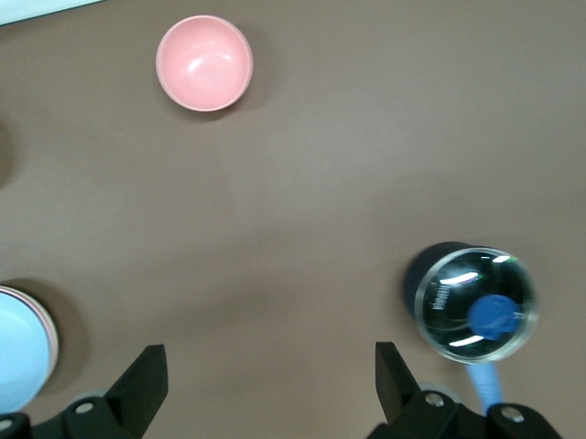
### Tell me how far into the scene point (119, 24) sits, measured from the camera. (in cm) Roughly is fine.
It's roughly 56cm from the lens.

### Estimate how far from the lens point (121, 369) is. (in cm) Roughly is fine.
61cm, roughly.

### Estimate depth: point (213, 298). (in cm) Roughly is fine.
About 60cm.

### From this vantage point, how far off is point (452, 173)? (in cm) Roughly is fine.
Estimated at 58cm.

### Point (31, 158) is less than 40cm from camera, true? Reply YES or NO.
NO.

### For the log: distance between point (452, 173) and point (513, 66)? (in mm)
Around 193mm.

